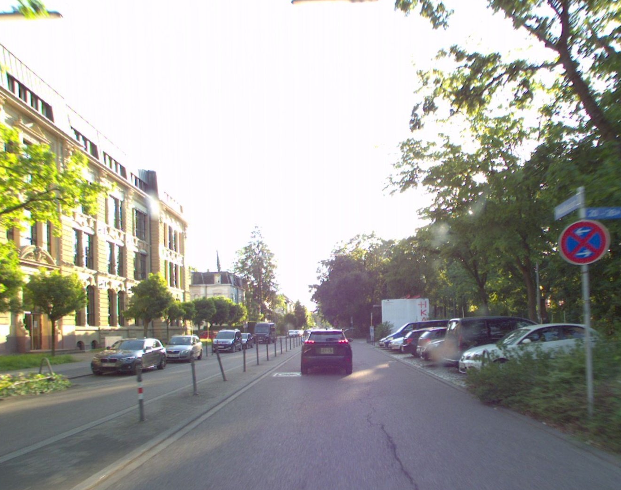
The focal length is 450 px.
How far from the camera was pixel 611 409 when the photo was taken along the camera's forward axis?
17.1 feet

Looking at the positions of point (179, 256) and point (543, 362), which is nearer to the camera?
point (543, 362)

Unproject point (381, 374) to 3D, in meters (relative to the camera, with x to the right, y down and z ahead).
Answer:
(2.37, 4.24, 14.43)

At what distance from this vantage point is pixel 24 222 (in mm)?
15476

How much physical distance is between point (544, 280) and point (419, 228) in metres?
20.7

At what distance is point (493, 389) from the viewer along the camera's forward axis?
8742mm

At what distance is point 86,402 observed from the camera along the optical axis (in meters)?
10.3

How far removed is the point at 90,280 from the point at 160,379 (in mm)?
28372

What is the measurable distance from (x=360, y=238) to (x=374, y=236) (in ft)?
11.8

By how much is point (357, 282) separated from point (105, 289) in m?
36.4

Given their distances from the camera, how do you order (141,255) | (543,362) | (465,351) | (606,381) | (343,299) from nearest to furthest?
(606,381), (543,362), (465,351), (141,255), (343,299)

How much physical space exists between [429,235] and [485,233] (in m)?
8.18

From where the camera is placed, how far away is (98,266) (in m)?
41.6

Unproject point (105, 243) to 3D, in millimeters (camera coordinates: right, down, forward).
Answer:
(-18785, 98, 43344)

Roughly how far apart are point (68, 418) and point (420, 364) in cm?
1314

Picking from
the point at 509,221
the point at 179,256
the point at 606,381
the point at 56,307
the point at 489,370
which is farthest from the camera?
the point at 179,256

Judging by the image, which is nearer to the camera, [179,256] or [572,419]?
[572,419]

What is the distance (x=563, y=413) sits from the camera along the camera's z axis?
631 cm

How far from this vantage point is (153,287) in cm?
3678

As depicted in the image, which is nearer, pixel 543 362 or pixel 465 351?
pixel 543 362

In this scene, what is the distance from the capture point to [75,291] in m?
25.7

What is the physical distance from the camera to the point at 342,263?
69468 mm

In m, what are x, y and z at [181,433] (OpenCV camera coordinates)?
(-1.95, 2.80, 6.55)
